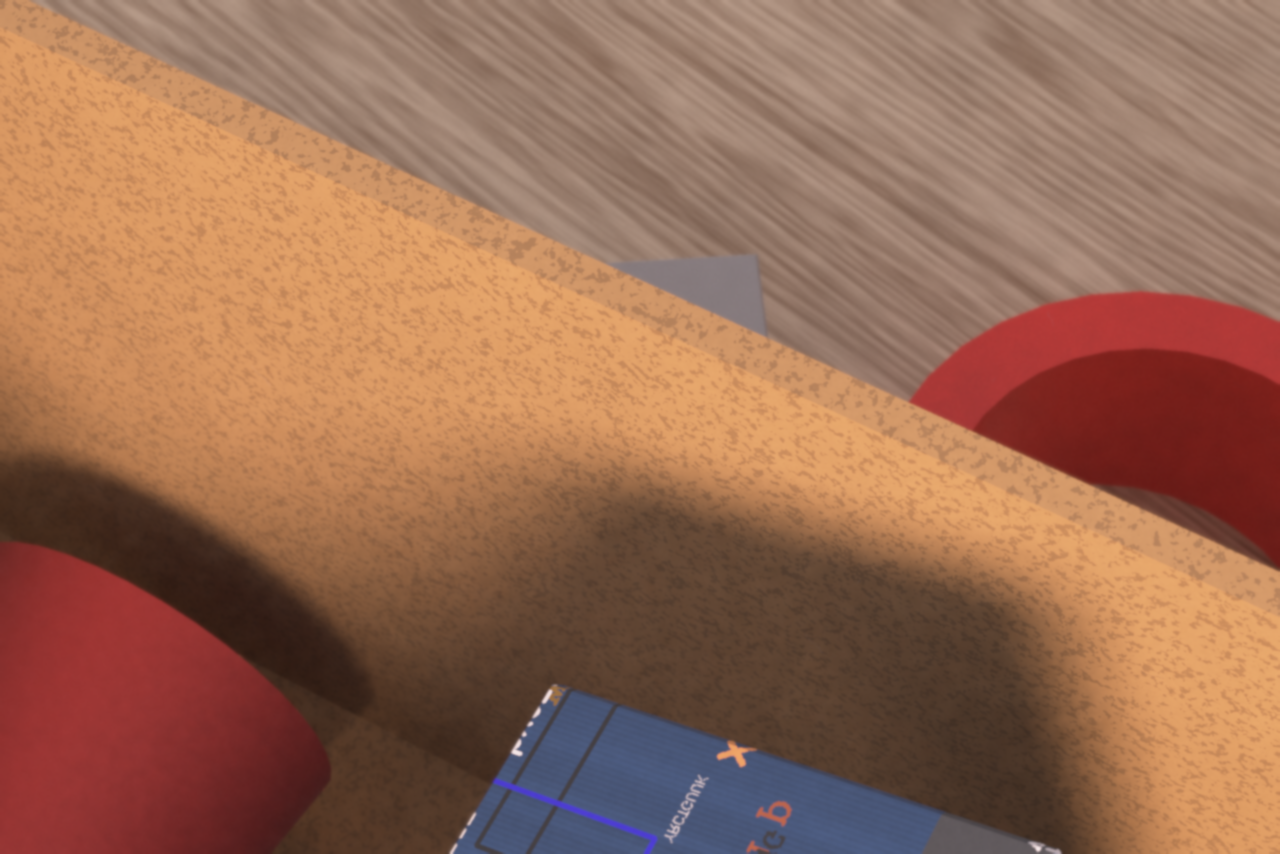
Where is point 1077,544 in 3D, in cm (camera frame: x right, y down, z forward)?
(4.8, 1.3, 28.1)

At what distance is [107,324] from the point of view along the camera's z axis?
1.195 ft

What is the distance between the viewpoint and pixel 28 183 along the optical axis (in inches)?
13.39

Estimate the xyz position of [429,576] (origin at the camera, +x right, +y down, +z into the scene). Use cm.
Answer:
(-3.2, 2.2, 37.9)

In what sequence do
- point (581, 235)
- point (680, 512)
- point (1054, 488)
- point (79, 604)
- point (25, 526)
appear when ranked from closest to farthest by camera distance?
point (1054, 488), point (680, 512), point (79, 604), point (25, 526), point (581, 235)

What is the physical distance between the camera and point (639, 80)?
52.2cm

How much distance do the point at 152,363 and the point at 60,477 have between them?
0.213 feet

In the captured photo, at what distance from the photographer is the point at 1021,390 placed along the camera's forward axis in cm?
43.2

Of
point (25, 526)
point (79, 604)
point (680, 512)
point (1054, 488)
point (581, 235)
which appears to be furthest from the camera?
point (581, 235)

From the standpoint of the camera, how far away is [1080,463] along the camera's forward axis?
0.468 meters

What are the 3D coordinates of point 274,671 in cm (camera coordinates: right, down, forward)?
(-6.5, 4.3, 44.8)

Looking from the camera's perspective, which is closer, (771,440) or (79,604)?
(771,440)

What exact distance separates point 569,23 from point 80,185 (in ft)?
0.693

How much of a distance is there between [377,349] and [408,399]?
0.033ft

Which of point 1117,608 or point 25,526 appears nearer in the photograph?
point 1117,608

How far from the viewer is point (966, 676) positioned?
12.56 inches

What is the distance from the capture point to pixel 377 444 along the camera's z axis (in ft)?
1.152

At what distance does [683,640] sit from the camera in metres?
0.352

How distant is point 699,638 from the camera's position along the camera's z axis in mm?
349

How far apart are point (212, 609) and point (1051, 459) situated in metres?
0.154

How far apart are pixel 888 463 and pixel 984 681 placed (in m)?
0.044

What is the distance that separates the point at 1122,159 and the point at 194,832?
0.241m
